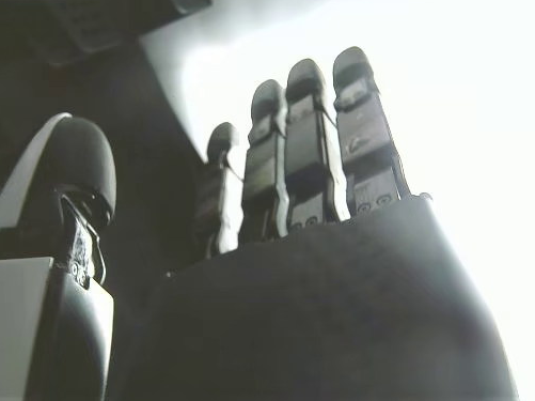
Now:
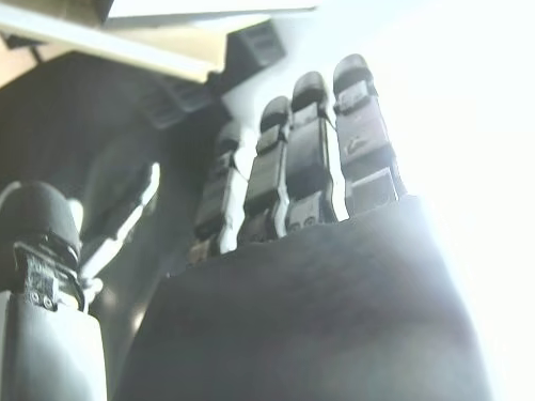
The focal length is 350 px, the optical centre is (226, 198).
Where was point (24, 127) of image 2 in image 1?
out of view
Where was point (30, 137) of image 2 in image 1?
out of view
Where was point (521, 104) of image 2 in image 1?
[435, 110]
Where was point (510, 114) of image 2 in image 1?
[423, 119]
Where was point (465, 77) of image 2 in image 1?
[388, 72]
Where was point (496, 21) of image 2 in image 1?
[430, 19]
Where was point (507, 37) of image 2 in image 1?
[437, 39]
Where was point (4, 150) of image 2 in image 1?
out of view
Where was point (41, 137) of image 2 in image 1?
out of view
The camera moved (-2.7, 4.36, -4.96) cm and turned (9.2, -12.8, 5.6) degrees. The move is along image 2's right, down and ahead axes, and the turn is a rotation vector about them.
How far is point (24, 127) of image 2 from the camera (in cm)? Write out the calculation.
In image 1: out of view, so can't triangulate
Depth ≈ 103.8 cm
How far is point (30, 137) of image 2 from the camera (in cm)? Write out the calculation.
In image 1: out of view, so can't triangulate
Depth ≈ 104.1 cm
